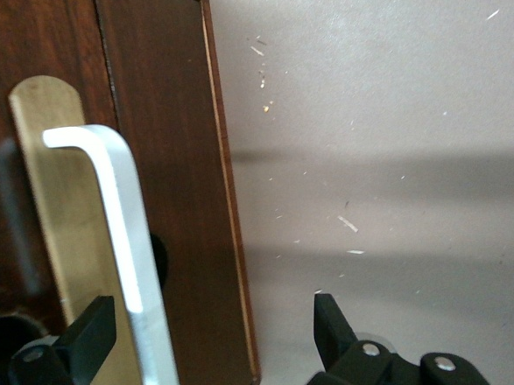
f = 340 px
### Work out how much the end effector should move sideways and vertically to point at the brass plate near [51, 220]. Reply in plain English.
Correction is 6.3 centimeters left and 4.9 centimeters up.

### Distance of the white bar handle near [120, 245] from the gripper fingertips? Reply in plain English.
approx 6.2 centimeters

